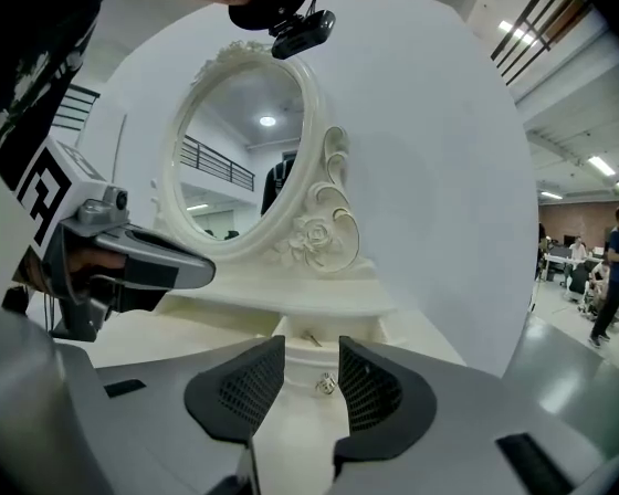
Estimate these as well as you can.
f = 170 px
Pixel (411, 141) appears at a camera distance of 283 mm.
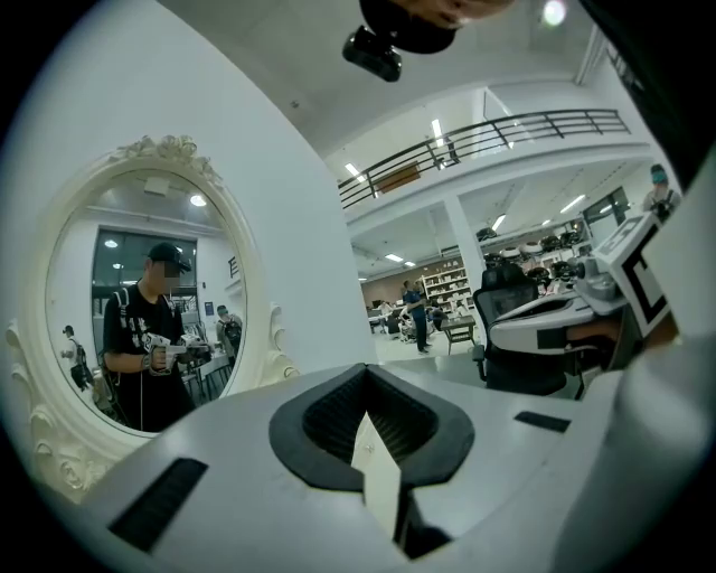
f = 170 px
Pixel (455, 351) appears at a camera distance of 2656 mm.
